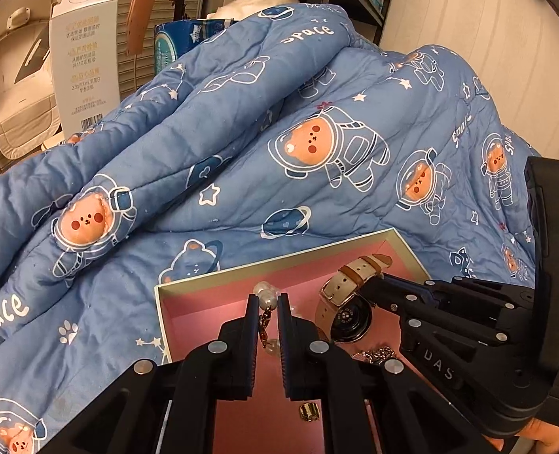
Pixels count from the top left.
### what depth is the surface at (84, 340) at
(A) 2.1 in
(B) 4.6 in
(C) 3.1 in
B

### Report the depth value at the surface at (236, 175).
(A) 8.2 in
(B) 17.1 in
A

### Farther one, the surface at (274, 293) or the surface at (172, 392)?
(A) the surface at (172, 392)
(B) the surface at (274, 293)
B

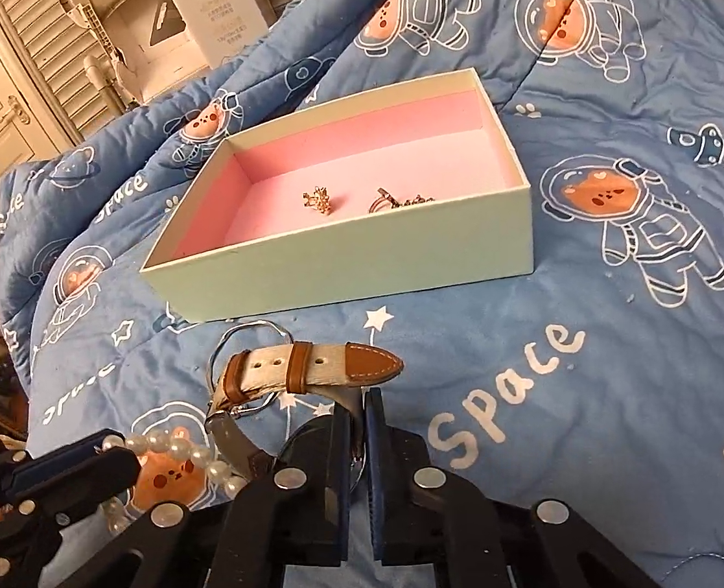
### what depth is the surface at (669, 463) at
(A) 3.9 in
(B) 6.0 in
A

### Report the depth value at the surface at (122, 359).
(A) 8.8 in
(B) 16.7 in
A

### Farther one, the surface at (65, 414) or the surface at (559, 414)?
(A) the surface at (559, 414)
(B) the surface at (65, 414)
B

